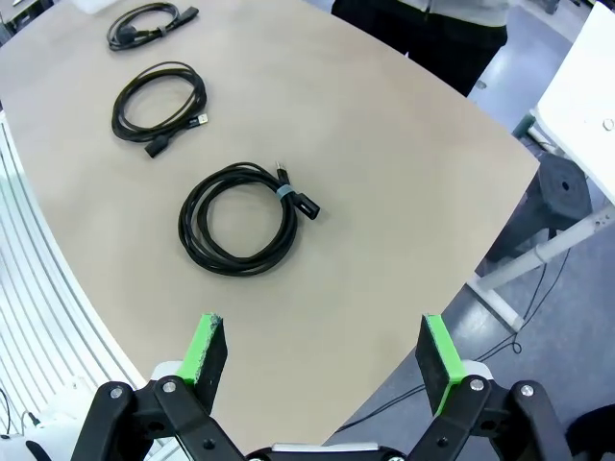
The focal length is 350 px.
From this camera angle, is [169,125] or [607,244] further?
[607,244]

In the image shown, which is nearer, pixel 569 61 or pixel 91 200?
pixel 91 200

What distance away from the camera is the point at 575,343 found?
3.842 feet

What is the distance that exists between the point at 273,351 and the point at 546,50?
112.80 inches

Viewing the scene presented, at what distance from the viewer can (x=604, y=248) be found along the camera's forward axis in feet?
4.36

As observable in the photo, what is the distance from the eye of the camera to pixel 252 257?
1.225 ft

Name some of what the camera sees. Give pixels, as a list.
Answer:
- pale tie (284, 191)

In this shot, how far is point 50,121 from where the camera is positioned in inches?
18.36

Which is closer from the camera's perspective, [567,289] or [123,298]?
[123,298]

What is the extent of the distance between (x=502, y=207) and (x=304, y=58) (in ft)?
1.23

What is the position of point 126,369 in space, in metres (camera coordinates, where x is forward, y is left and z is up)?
(0.470, 0.289, -0.208)

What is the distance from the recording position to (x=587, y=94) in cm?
54.7

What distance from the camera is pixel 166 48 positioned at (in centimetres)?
52.1

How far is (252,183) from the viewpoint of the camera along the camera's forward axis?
423 millimetres

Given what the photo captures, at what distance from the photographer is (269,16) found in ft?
1.80

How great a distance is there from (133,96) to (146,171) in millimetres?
161

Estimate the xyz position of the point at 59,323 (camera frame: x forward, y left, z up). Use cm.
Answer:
(49.0, 44.3, -15.1)

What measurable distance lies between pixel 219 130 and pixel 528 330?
137.9cm
